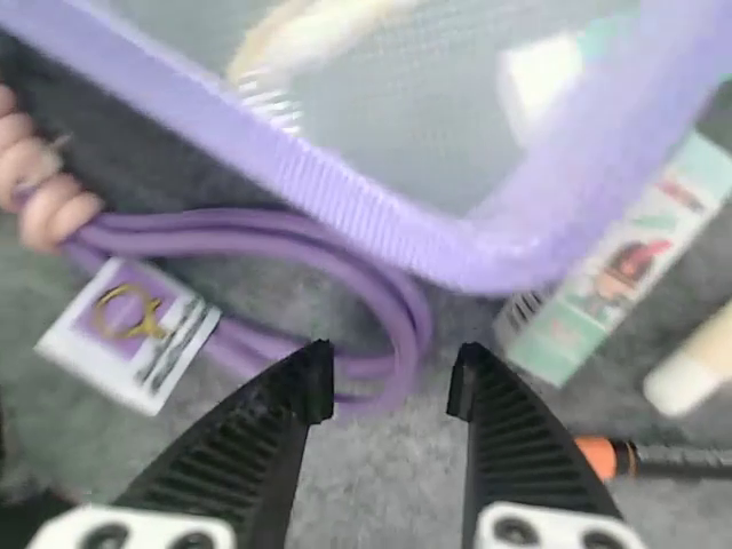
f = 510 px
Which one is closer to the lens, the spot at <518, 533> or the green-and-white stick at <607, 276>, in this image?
spot at <518, 533>

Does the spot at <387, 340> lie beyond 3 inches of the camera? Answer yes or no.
Yes.

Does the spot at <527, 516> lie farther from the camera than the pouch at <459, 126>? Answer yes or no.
No.

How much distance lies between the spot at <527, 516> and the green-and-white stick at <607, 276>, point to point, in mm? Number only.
59

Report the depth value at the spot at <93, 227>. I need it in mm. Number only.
126

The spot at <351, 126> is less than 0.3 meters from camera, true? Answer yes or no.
Yes.

